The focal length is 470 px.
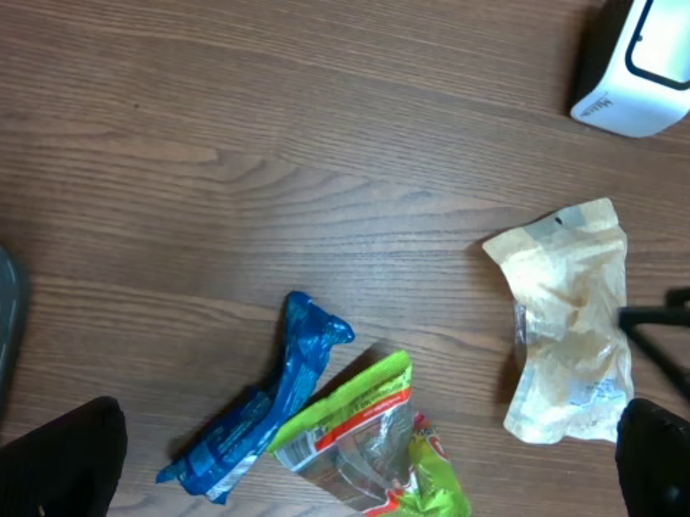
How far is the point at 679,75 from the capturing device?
1.242ft

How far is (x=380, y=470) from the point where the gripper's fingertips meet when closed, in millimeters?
282

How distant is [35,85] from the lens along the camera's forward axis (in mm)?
377

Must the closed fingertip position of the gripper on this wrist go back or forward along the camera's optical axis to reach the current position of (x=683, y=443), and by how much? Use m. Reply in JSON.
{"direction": "back", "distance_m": 0.026}

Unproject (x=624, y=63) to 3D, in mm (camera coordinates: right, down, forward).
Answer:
(232, -161, 374)

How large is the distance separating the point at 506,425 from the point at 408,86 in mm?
307

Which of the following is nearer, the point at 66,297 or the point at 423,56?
the point at 66,297

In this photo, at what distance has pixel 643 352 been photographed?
284 mm

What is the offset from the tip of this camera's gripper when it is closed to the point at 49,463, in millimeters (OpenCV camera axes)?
(-50, -1, -19)

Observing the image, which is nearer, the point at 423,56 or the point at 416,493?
the point at 416,493

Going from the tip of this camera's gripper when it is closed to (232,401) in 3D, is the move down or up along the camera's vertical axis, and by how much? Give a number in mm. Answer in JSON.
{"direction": "down", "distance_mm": 84}

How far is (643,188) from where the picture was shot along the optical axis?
1.464ft

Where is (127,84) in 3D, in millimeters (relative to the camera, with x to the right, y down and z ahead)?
(-177, -142, 386)

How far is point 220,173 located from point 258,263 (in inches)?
3.21

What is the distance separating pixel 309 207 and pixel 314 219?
0.034ft

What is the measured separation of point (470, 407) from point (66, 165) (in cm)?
39.5

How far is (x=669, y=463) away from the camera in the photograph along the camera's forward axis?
0.071 meters

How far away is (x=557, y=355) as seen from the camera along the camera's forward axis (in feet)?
1.298

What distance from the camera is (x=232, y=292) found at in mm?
391

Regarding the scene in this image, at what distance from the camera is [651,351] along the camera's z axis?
280 mm

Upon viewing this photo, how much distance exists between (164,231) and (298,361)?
15.2 centimetres

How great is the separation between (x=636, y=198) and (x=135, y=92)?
467 millimetres

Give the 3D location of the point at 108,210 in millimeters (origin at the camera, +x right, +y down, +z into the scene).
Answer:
(-189, -39, 381)

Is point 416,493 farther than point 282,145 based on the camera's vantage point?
No

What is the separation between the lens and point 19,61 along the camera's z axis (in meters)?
0.376
